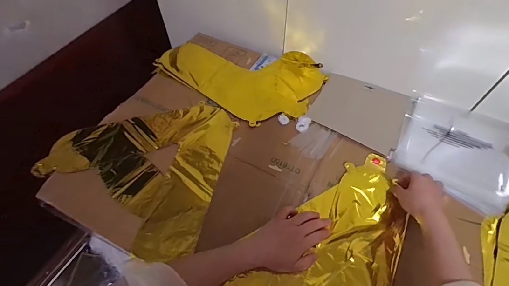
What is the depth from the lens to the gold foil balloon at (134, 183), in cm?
58.9
